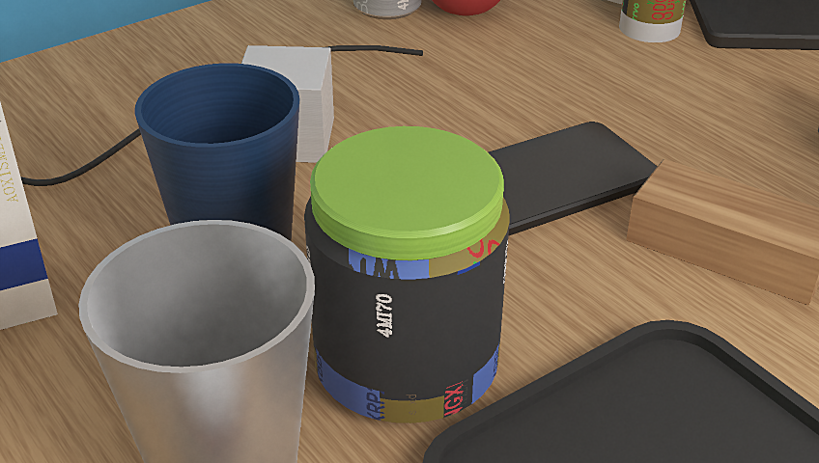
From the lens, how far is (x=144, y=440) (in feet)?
1.328

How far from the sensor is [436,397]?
46.5cm

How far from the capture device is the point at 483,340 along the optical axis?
1.519 feet

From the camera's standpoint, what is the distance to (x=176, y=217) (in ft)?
1.687

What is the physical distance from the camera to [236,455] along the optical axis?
404mm

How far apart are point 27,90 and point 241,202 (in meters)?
0.295

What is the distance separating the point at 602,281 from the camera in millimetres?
560

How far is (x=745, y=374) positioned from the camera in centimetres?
49.8

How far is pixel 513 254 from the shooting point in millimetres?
578

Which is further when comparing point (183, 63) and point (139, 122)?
point (183, 63)

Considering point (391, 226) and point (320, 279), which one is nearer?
point (391, 226)

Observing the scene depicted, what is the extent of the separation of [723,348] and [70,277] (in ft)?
1.109

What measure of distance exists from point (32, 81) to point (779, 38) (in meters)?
0.530

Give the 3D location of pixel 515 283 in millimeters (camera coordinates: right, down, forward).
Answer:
(56, 27, 559)

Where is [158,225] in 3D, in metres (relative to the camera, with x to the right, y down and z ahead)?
(-0.142, -0.004, 0.598)

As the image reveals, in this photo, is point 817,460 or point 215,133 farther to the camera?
point 215,133

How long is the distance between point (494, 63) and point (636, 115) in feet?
0.373

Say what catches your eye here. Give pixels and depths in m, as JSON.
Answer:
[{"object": "cup", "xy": [202, 321], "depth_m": 0.453}]
